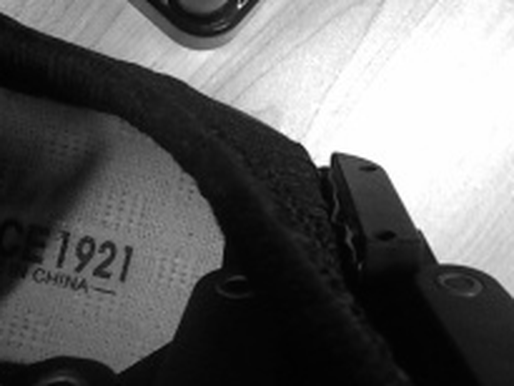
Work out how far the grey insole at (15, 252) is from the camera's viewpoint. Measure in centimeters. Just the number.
13.4
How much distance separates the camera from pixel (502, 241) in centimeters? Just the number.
17.3
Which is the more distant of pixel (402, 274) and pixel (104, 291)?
pixel (104, 291)
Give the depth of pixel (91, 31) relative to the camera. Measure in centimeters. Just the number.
14.9
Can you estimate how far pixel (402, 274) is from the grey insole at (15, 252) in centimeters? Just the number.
9.5
